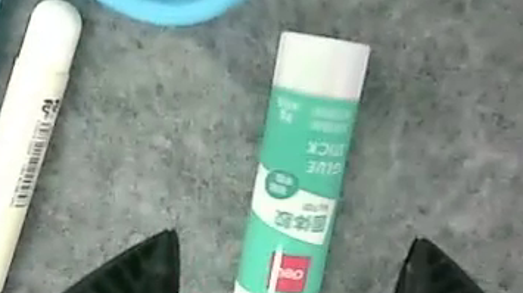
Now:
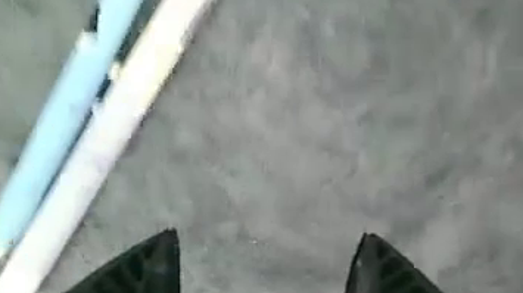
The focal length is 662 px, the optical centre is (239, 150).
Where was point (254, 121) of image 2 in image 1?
hidden
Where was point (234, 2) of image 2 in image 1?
[79, 139]
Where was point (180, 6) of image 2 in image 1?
[6, 165]
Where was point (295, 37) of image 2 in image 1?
[159, 163]
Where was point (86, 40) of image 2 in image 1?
out of view
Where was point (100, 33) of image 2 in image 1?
out of view
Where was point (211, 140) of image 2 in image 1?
out of view
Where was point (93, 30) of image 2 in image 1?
out of view
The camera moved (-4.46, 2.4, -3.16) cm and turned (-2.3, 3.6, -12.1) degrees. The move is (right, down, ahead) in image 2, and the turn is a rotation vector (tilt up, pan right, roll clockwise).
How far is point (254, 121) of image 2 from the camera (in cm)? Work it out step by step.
Same point in image 1: hidden, so can't triangulate
Depth by eye ≈ 19.5 cm
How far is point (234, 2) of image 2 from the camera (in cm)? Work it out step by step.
Same point in image 1: (79, 139)
Lens distortion: small
Corrected for the turn = (79, 139) rotated by (2.3, -3.6, 12.1) degrees = (43, 74)
Parallax in x = 43 - 234 = -191 px
Pixels from centre = 43 - 239 = -196 px
Depth = (focal length · move right - pixels from centre · move ahead) / parallax = (662 · (-4.46) - (-196) · (-3.16)) / (-191) = (-2952.52 - 619.36) / (-191) = -3571.88 / (-191) = 18.7 cm
